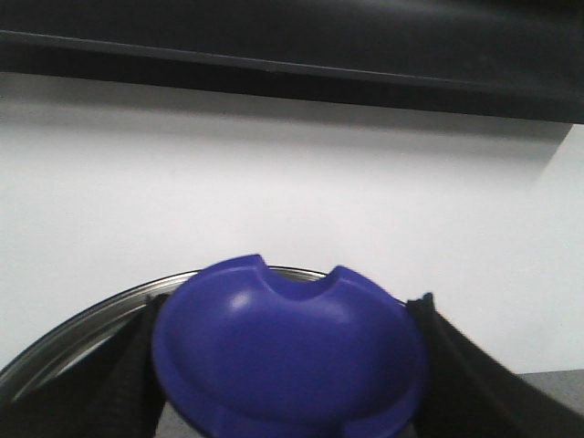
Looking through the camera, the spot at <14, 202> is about 341 mm away.
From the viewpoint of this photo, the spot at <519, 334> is 510 mm away.
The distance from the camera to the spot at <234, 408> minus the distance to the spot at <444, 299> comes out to -379 mm.
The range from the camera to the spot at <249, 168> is 374 mm.
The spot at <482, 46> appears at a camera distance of 340 mm.
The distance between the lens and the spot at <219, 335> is 106 mm.
